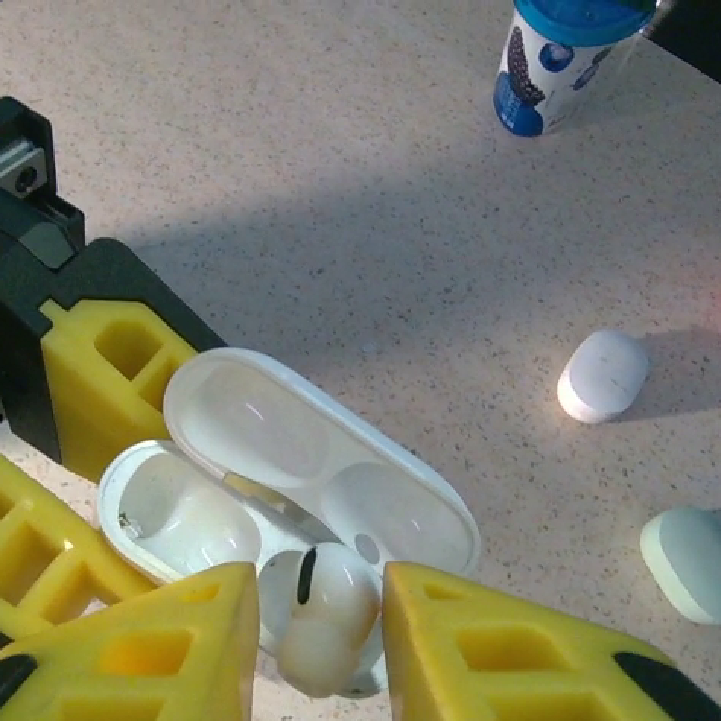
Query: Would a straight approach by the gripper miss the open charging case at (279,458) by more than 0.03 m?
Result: no
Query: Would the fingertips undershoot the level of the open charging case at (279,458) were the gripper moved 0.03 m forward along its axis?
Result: no
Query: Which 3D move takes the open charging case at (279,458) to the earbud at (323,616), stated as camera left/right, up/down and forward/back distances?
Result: right 0.007 m, down 0.026 m, back 0.002 m
